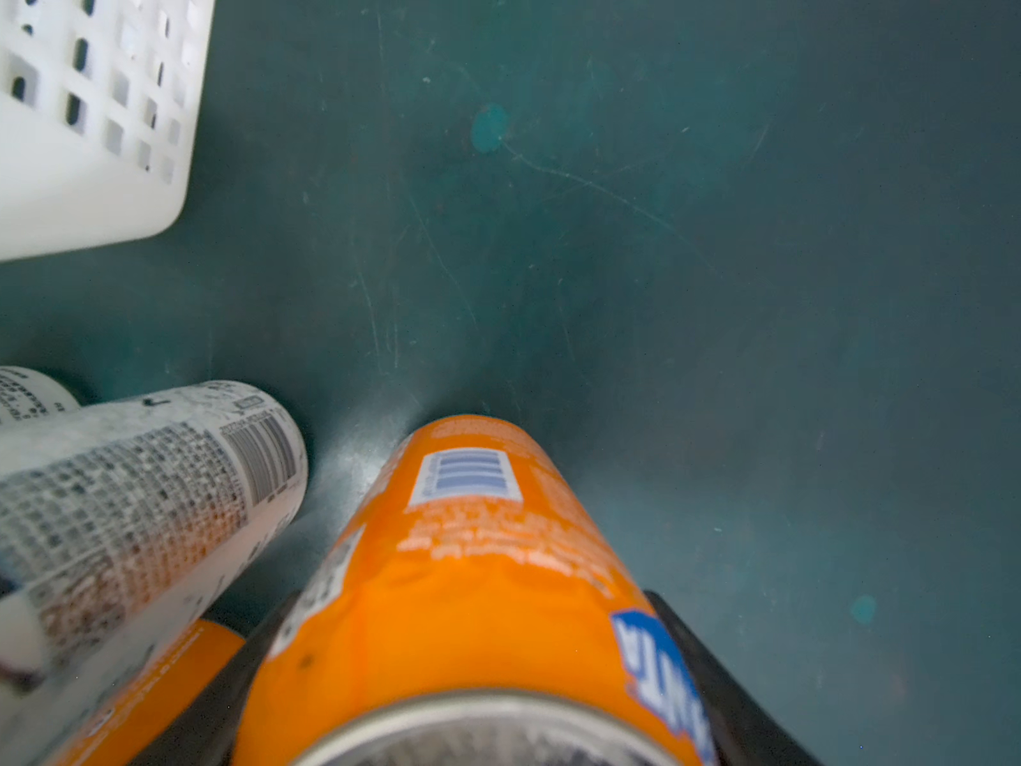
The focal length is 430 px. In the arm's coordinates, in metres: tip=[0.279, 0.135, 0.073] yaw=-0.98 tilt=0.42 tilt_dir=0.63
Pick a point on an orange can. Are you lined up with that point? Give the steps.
Orange can: at (473, 639)
Where the gripper would land: (466, 514)
Error right in the picture: about 0.001 m
Error up in the picture: about 0.026 m (as if seen from straight overhead; perspective puts the point's pixel below the landing spot)
Picture right, in the arm's axes = (cos(yaw), sin(yaw)) = (cos(-0.98), sin(-0.98)) = (0.557, -0.830)
Picture up, in the arm's axes = (-sin(yaw), cos(yaw)) = (0.830, 0.557)
Move = error right * picture right + error up * picture up = 0.001 * (0.557, -0.830) + 0.026 * (0.830, 0.557) = (0.022, 0.014) m
New position = tip + move = (0.279, 0.135) + (0.022, 0.014) = (0.301, 0.149) m
Distance to move = sqrt(0.022^2 + 0.014^2) = 0.026 m
Lined up (within 0.02 m)? 0.026 >= 0.02, so no
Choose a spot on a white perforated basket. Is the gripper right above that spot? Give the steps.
White perforated basket: at (18, 115)
Where the gripper would land: (466, 514)
Error right in the picture: about -0.085 m
Error up in the picture: about 0.096 m
Picture right, in the arm's axes = (cos(yaw), sin(yaw)) = (cos(-0.98), sin(-0.98)) = (0.557, -0.830)
Picture up, in the arm's axes = (-sin(yaw), cos(yaw)) = (0.830, 0.557)
Move = error right * picture right + error up * picture up = -0.085 * (0.557, -0.830) + 0.096 * (0.830, 0.557) = (0.032, 0.124) m
New position = tip + move = (0.279, 0.135) + (0.032, 0.124) = (0.311, 0.259) m
Distance to move = sqrt(0.032^2 + 0.124^2) = 0.128 m
Lined up (within 0.02 m)? 0.128 >= 0.02, so no
